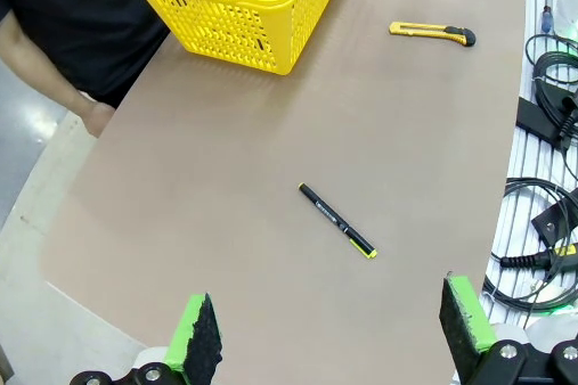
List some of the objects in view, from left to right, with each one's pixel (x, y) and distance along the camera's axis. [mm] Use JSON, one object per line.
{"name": "black marker pen", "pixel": [356, 238], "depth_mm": 501}
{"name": "yellow utility knife", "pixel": [465, 37], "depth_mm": 619}

